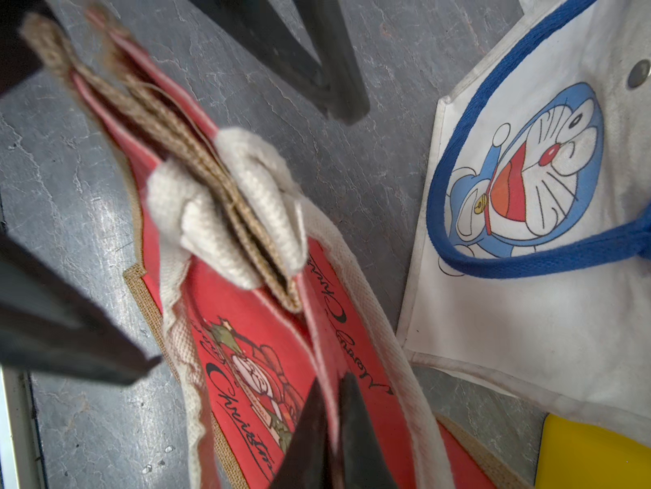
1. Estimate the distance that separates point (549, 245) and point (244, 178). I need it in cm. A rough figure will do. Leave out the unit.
19
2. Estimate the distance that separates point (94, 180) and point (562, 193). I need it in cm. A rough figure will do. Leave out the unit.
38
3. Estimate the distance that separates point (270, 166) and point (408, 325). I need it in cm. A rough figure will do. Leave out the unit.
28
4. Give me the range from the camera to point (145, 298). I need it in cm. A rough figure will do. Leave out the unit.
26
